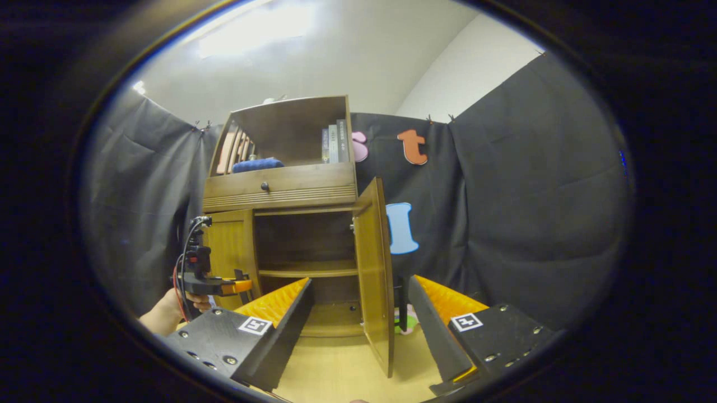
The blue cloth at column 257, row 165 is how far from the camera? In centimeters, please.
56.3 cm.

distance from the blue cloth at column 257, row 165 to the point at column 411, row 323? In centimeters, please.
91.8 cm.

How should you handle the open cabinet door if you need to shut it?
Push it gently near its free edge so it swings on its hinges, keeping fingers and grippers out of the gap.

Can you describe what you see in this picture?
A wooden cabinet with an open lower door stands before black curtains decorated with colourful letters, while a hand on the left holds a gripper device and two gripper jaws reach in from the bottom.

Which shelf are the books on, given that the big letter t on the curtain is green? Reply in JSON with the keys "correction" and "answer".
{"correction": "The letter t on the curtain is orange-red, not green.", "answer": "The books are in the open compartment at the top of the cabinet."}

